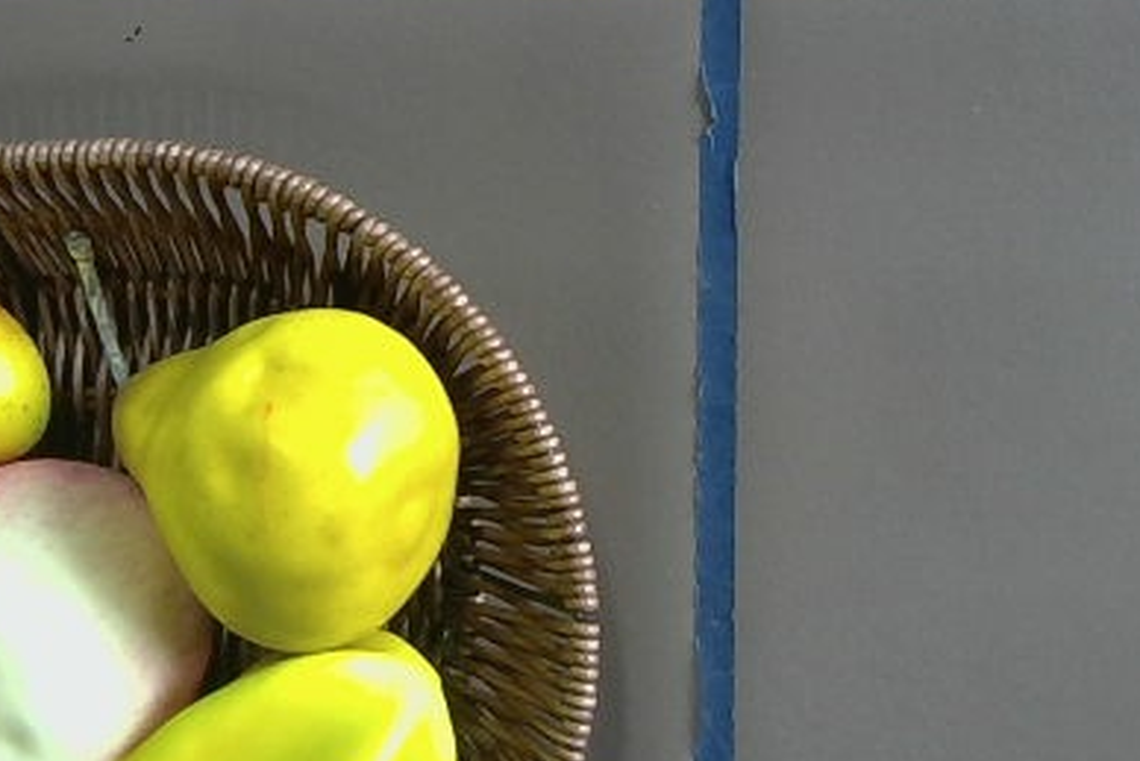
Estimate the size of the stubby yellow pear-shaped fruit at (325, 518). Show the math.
Physical span ≈ 7.3 cm
Edge pixels: (239, 328), (376, 628)
Apparent span = √((376 - 239)² + (628 - 328)²) = 330 px
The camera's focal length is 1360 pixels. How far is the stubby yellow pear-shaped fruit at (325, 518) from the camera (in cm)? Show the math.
Distance from the camera = focal length · physical span / apparent span = 1360 · 7.3 / 330 = 30.1 cm
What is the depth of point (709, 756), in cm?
35.2
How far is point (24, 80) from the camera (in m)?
0.372
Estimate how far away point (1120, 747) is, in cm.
33.9
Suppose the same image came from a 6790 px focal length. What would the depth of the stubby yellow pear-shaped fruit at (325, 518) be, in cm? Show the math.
Distance from the camera = focal length · physical span / apparent span = 6790 · 7.3 / 330 = 150.2 cm
